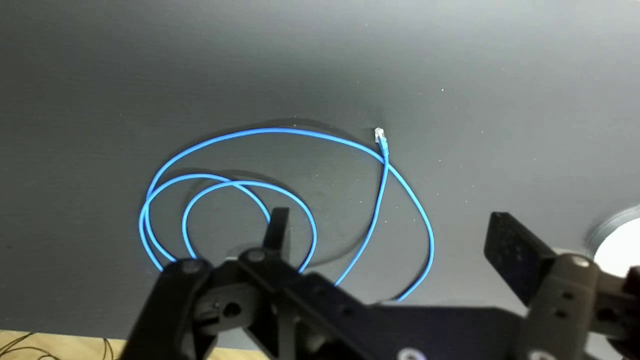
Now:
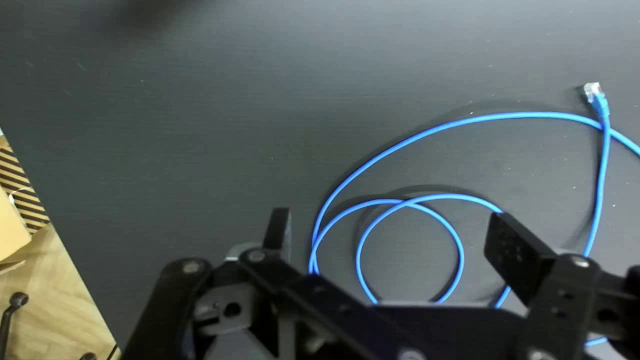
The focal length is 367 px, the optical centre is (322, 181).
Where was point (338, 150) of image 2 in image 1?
[181, 124]
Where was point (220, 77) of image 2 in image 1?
[79, 28]
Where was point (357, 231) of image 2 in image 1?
[188, 197]
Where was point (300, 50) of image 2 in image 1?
[160, 30]
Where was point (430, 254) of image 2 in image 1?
[246, 228]
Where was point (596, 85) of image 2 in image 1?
[381, 130]
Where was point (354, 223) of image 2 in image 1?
[187, 189]
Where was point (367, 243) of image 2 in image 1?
[195, 208]
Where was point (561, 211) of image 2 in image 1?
[349, 217]
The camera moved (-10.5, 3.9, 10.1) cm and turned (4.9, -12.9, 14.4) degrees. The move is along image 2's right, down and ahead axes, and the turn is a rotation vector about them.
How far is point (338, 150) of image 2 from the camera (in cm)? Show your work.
Same point in image 1: (181, 124)
Lens distortion: small
With the camera's turn undone = (181, 124) rotated by (-4.9, 12.9, -14.4) degrees = (264, 182)
Disparity in x = 264 - 338 = -74 px
Pixels from centre = 264 - 322 = -58 px
Depth = (focal length · move right - pixels from centre · move ahead) / disparity = (367 · (-10.5) - (-58) · 10.1) / (-74) = (-3853.5 - (-585.8)) / (-74) = -3267.7 / (-74) = 44.2 cm
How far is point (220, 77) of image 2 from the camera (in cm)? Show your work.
Same point in image 1: (79, 28)
Lens distortion: small
With the camera's turn undone = (79, 28) rotated by (-4.9, 12.9, -14.4) degrees = (166, 125)
Disparity in x = 166 - 220 = -54 px
Pixels from centre = 166 - 322 = -156 px
Depth = (focal length · move right - pixels from centre · move ahead) / disparity = (367 · (-10.5) - (-156) · 10.1) / (-54) = (-3853.5 - (-1575.6)) / (-54) = -2277.9 / (-54) = 42.2 cm
